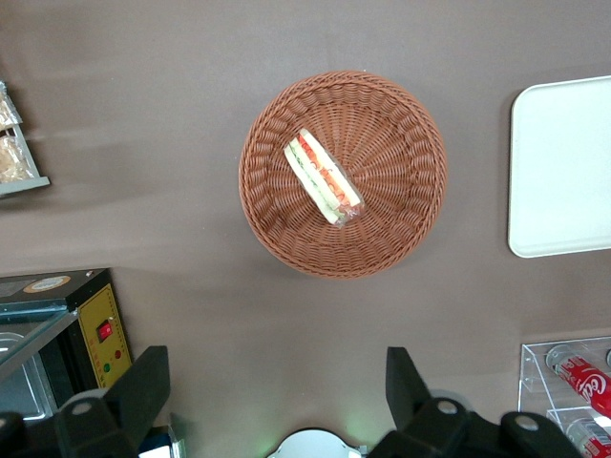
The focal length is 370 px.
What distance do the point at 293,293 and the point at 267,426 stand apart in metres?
0.285

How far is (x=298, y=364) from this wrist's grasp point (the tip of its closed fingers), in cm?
53.6

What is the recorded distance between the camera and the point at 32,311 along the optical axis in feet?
1.642

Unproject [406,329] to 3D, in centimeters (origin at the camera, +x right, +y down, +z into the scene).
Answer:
(17.2, 16.7, 64.7)

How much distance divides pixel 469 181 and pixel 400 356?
1.669ft

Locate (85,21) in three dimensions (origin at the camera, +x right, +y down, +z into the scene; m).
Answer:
(-0.312, -0.298, 0.516)

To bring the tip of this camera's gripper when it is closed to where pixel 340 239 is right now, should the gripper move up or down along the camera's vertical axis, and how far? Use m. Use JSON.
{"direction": "up", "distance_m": 0.044}

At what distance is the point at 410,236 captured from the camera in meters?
0.553

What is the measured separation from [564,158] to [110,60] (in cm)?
69.1

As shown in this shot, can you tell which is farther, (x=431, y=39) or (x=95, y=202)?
(x=95, y=202)

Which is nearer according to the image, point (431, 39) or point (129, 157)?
point (431, 39)

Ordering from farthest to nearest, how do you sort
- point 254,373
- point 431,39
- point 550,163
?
point 254,373, point 550,163, point 431,39

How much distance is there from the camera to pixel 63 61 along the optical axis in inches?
20.86

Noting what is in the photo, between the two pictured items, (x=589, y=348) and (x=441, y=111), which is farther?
(x=589, y=348)

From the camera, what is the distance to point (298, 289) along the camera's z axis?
2.060 feet

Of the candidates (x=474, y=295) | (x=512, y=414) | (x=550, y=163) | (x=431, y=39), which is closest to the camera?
(x=512, y=414)

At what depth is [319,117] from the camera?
537 mm

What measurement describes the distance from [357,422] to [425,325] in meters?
0.234

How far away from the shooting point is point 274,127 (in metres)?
0.521

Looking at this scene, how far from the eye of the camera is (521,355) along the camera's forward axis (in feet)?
2.159

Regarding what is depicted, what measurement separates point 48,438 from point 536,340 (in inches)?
29.05

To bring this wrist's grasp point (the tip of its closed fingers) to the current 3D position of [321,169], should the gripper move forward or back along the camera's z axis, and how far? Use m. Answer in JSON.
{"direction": "forward", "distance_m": 0.320}

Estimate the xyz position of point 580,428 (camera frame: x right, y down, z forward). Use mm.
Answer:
(478, 341, 647)

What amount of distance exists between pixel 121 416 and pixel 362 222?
49.7 cm

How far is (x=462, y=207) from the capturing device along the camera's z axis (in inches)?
23.11

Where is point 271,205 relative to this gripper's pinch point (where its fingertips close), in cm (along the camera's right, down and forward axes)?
(-4.4, -9.6, 40.6)

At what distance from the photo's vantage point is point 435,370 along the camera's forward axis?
66.9 centimetres
